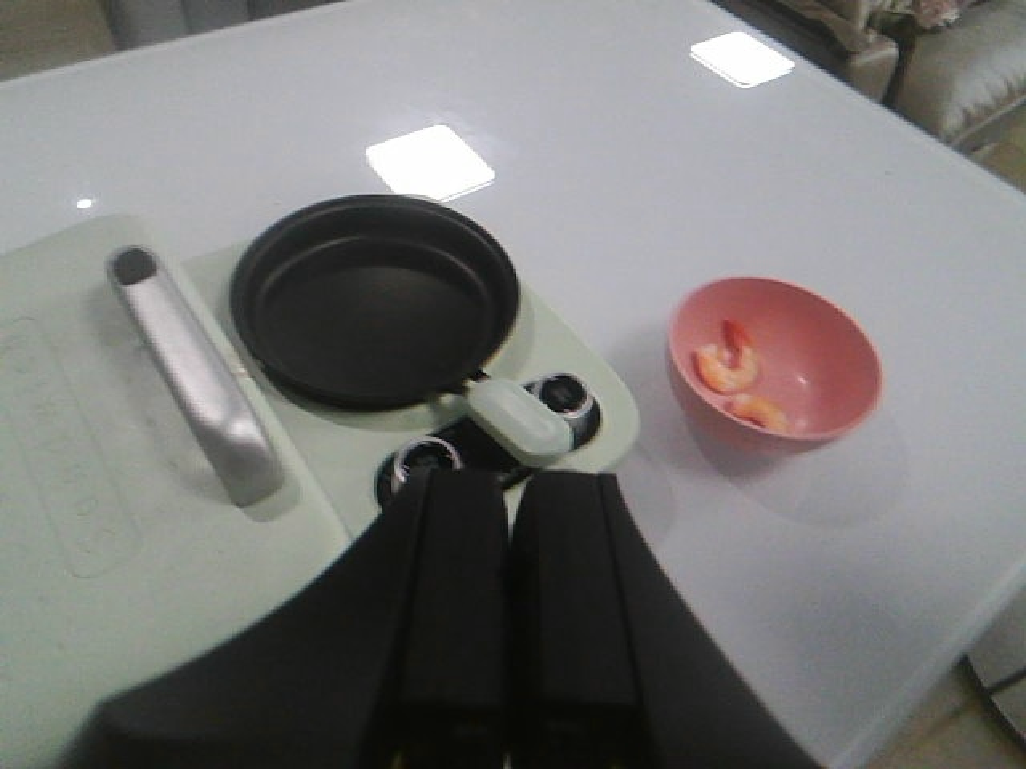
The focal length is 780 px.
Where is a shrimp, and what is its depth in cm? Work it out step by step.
Pixel: (728, 369)
Edge pixels: (713, 344), (753, 384)
Size in the image = √((753 − 713)² + (384 − 344)²) = 57 px
Actual size ≈ 3.7 cm
Distance from the camera = focal length × actual size ÷ size in the image = 780 × 3.7 ÷ 57 = 50.6 cm
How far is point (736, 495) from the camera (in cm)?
49.1
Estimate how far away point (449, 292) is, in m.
0.498
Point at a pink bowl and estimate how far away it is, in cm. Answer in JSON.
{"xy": [821, 372], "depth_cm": 52.8}
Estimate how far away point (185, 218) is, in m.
0.588
